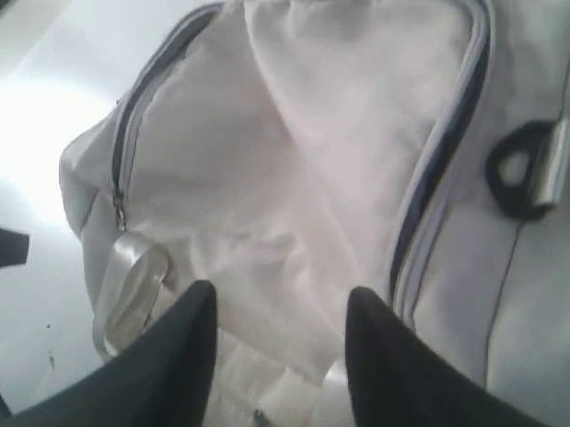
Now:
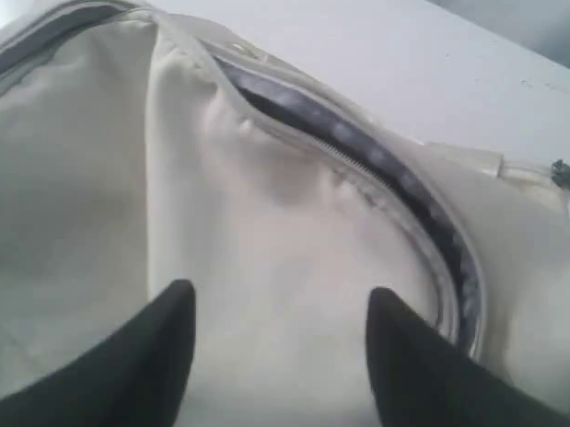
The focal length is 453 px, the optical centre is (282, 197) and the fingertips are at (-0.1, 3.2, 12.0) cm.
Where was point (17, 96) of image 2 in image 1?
[171, 78]
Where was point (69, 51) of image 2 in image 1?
[193, 46]
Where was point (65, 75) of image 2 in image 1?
[195, 58]
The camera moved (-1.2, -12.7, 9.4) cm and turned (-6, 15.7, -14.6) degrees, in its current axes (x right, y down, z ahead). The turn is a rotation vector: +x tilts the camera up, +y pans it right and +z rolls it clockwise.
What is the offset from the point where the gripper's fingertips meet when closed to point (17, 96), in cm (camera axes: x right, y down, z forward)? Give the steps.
Same point in image 1: (171, 78)
Lens distortion: small
With the camera's turn undone = (171, 78) rotated by (6, -15.7, 14.6) degrees = (67, -35)
Parallax in y = -35 − 96 = -131 px
Pixels from centre = -35 − 197 = -232 px
Depth = (focal length × move down − pixels from centre × move ahead) / parallax = (453 × (-12.7) − (-232) × 9.4) / (-131) = (-5753.1 − (-2180.8)) / (-131) = -3572.3 / (-131) = 27.3 cm
Right of the camera ≈ -15.8 cm
Down from the camera ≈ -6.0 cm
Offset = (right, down, depth) − fingertips = (-15.8, -6.0, 27.3) − (-0.1, 3.2, 12.0) = (-15.7, -9.2, 15.3) cm
If I closed now, would that point be between the fingertips? no
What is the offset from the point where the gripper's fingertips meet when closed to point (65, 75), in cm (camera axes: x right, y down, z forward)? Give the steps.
Same point in image 1: (195, 58)
Lens distortion: small
With the camera's turn undone = (195, 58) rotated by (6, -15.7, 14.6) degrees = (101, -48)
Parallax in y = -48 − 75 = -123 px
Pixels from centre = -48 − 197 = -245 px
Depth = (focal length × move down − pixels from centre × move ahead) / parallax = (453 × (-12.7) − (-245) × 9.4) / (-123) = (-5753.1 − (-2303)) / (-123) = -3450.1 / (-123) = 28.0 cm
Right of the camera = (x − centre x) × depth / focal length = (65 − 282) × 28.0 / 453 = -13.4 cm
Down from the camera = (y − centre y) × depth / focal length = (75 − 197) × 28.0 / 453 = -7.5 cm
Offset = (right, down, depth) − fingertips = (-13.4, -7.5, 28.0) − (-0.1, 3.2, 12.0) = (-13.3, -10.7, 16.0) cm
If I closed now, would that point be between the fingertips? no
